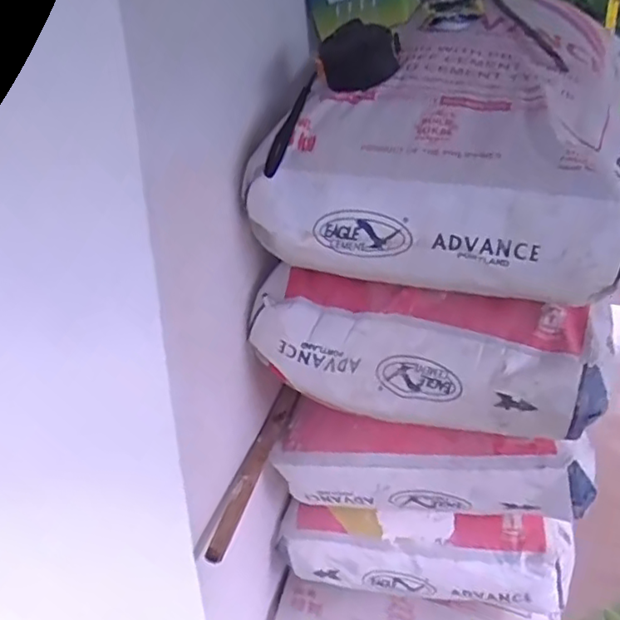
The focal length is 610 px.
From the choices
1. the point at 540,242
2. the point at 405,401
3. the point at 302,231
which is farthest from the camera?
the point at 405,401

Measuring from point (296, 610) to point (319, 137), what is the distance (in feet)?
2.250

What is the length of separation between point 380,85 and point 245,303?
261 mm

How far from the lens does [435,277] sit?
1.933ft

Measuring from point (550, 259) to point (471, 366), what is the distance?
0.429 feet

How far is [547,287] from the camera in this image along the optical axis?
1.846 ft

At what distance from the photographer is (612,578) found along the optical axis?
1821mm

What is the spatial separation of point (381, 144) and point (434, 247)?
0.107 metres

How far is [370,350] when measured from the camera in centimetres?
63.3

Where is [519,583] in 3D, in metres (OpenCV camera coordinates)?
(0.252, 0.329, 0.729)

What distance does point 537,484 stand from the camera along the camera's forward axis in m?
0.636

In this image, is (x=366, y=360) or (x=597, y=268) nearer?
(x=597, y=268)

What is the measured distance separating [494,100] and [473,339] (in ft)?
0.744

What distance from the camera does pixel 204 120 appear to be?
0.610 metres

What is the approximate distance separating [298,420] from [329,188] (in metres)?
0.330

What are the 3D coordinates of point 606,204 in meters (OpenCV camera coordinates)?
(0.243, -0.087, 0.496)

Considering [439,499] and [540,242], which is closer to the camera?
[540,242]

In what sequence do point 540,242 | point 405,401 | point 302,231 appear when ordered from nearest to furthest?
point 540,242 < point 302,231 < point 405,401

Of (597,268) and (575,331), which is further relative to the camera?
(575,331)

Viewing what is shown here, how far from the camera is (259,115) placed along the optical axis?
24.42 inches

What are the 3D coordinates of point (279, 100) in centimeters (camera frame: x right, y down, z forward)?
(-3.1, -21.3, 61.4)

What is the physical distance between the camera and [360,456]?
0.712 metres

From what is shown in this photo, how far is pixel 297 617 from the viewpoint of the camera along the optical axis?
887 millimetres
